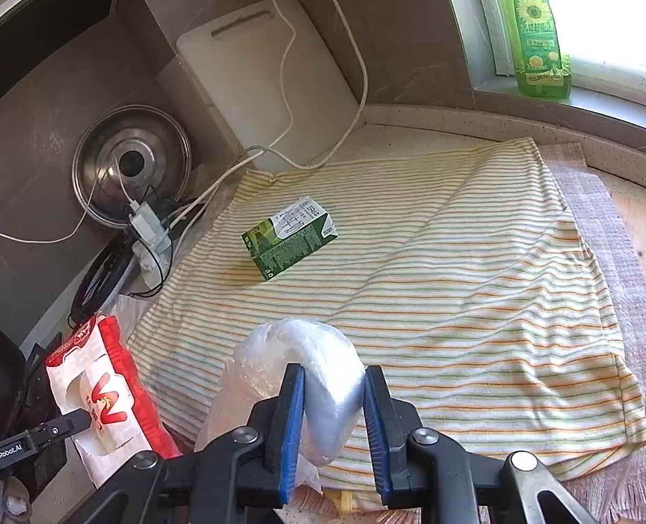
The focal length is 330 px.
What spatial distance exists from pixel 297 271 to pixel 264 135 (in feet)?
1.052

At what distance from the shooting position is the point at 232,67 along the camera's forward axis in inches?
20.30

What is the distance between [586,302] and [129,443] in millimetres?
380

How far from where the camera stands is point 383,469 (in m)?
0.064

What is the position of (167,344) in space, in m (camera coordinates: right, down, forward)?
(-0.207, 0.105, 0.391)

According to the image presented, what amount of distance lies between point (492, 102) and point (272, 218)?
39.7 centimetres

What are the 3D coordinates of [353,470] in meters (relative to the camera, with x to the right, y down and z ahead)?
(0.021, 0.145, 0.196)

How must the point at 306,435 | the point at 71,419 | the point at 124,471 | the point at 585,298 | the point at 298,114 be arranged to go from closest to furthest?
the point at 124,471, the point at 306,435, the point at 71,419, the point at 585,298, the point at 298,114

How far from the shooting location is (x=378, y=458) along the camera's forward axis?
69mm

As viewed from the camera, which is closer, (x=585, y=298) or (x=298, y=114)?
(x=585, y=298)

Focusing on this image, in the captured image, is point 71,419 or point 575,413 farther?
point 71,419

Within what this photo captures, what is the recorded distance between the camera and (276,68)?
1.824ft

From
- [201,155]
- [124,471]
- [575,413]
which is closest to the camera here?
[124,471]

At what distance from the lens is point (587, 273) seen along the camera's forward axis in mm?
228

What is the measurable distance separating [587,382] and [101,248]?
931mm

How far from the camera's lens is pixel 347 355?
0.122 meters

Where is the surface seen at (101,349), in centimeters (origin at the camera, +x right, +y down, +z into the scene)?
(-18.3, 6.8, 21.9)

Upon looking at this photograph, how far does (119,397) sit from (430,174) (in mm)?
455

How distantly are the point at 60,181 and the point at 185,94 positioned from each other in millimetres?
367

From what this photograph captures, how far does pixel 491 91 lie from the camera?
432 mm

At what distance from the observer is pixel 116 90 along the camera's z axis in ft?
1.948

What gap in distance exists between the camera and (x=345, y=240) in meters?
0.407

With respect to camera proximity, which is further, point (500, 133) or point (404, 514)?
point (500, 133)
